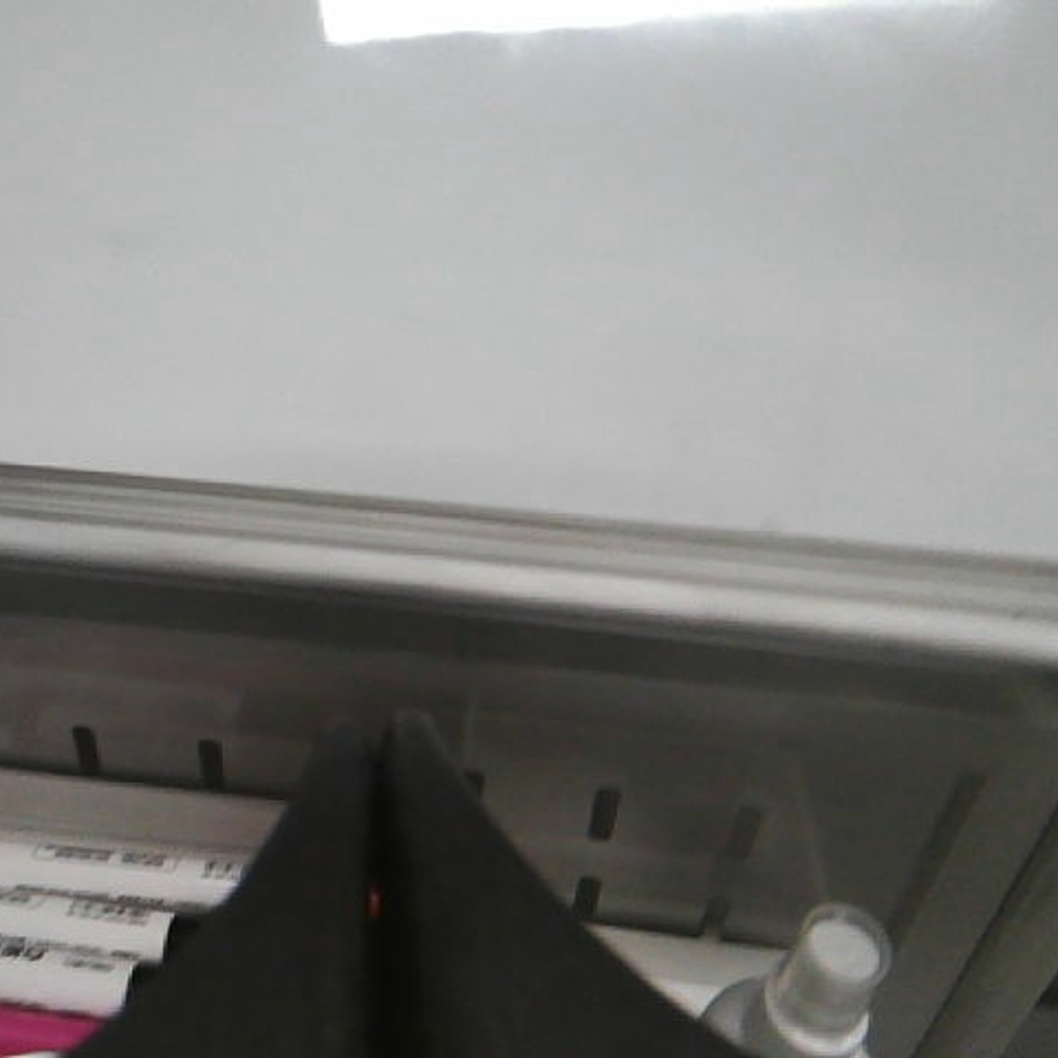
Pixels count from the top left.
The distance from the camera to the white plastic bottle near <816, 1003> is 23.5 centimetres.
